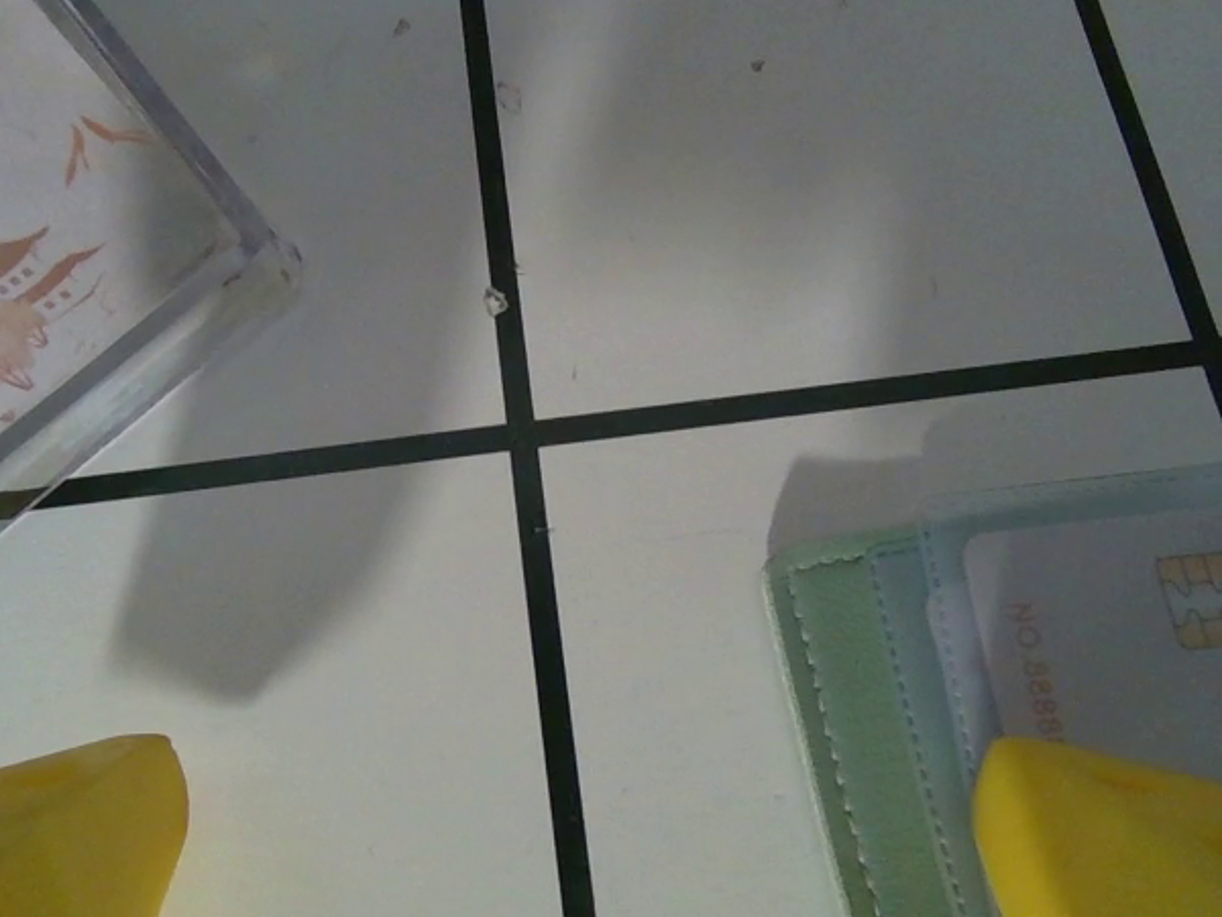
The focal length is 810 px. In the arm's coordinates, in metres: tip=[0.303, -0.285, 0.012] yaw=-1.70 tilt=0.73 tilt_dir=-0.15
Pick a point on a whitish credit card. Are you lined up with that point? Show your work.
Whitish credit card: at (1096, 614)
Where the gripper would land, going straight down: (576, 773)
Gap right in the picture ≈ 0.064 m
Gap up in the picture ≈ 0.018 m
Picture right, in the arm's axes = (cos(yaw), sin(yaw)) = (cos(-1.70), sin(-1.70)) = (-0.129, -0.992)
Picture up, in the arm's axes = (-sin(yaw), cos(yaw)) = (0.992, -0.129)
Move = gap right × picture right + gap up × picture up = 0.064 × (-0.129, -0.992) + 0.018 × (0.992, -0.129) = (0.010, -0.066) m
Goal = tip + move = (0.303, -0.285) + (0.010, -0.066) = (0.313, -0.351) m
Length of the move = √(0.010² + (-0.066)²) = 0.067 m
Lined up (within 0.02 m)? 0.067 ≥ 0.02, so no
